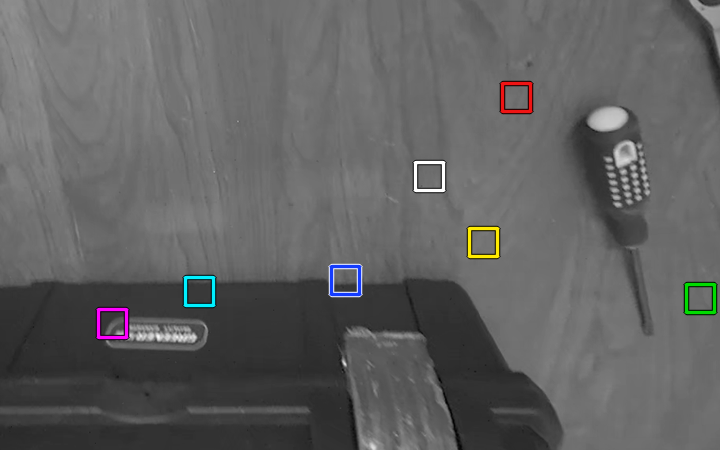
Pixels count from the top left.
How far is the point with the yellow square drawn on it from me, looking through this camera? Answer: approx. 14.5 inches
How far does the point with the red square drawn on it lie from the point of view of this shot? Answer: approx. 12.6 inches
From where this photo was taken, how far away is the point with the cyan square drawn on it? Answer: approx. 13.2 inches
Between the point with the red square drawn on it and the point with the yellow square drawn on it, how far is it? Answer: approx. 3.6 inches
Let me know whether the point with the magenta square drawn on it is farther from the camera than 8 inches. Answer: yes
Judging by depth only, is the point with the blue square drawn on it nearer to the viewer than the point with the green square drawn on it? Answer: yes
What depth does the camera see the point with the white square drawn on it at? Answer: approx. 13.2 inches
